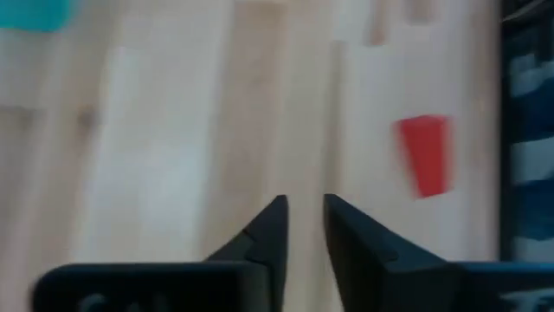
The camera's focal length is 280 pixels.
Question: What is the longest dimension of the red block at pixel (x=424, y=129)? Answer in inches. Tell me briefly.
Answer: The span of the red block at pixel (x=424, y=129) along its longest direction is 2.5 in.

